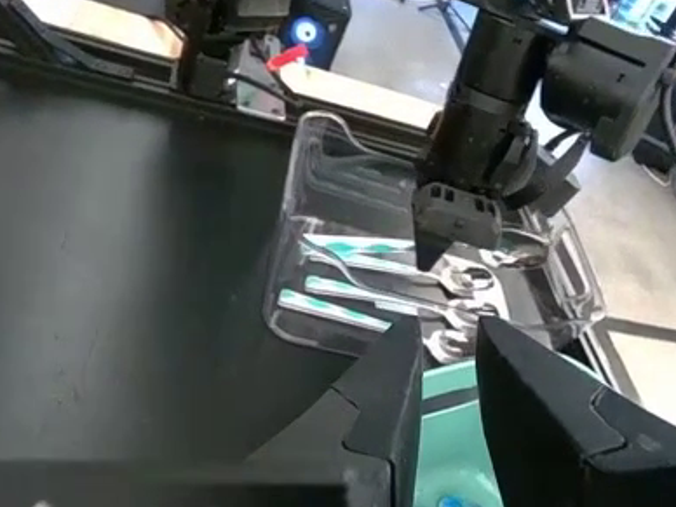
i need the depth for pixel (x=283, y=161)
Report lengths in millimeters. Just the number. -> 586
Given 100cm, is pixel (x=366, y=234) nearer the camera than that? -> Yes
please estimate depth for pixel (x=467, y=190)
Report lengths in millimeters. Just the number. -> 393
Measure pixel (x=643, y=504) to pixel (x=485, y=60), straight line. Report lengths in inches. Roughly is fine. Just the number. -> 14
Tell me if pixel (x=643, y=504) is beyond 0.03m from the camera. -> Yes
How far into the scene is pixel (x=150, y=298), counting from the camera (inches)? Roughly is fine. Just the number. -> 16
